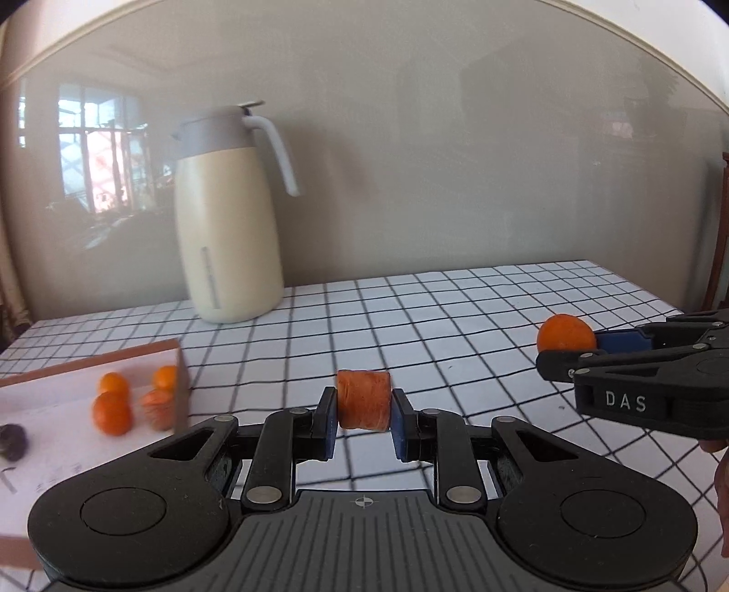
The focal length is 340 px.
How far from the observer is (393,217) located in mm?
539

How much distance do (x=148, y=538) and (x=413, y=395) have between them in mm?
258

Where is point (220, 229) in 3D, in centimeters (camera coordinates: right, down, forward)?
(-17.0, -10.1, 37.0)

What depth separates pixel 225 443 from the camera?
8.1cm

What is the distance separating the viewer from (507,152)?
515mm

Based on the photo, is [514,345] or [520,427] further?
[514,345]

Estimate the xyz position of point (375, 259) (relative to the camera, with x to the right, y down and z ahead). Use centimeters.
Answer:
(1.7, -9.1, 56.3)

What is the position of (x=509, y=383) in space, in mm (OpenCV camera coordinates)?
(130, 63, 286)

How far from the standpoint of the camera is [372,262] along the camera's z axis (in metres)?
0.564

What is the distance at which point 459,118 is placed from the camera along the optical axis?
48.2 cm

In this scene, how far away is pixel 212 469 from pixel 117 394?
250 mm

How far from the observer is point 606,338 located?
0.183m

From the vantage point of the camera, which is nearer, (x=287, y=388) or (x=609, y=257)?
(x=287, y=388)

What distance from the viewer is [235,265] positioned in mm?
391

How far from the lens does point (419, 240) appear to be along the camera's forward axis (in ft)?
1.838

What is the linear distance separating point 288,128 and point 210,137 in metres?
0.160

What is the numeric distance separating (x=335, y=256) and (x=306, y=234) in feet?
0.198

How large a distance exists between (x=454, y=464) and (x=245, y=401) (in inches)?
9.85

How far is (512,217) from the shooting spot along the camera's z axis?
56.6 cm

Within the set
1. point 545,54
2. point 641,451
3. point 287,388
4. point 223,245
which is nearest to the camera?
point 641,451

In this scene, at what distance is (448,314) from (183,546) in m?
0.401

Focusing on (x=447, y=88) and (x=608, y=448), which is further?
(x=447, y=88)

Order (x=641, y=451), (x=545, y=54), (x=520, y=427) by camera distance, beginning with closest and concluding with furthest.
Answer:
1. (x=520, y=427)
2. (x=641, y=451)
3. (x=545, y=54)
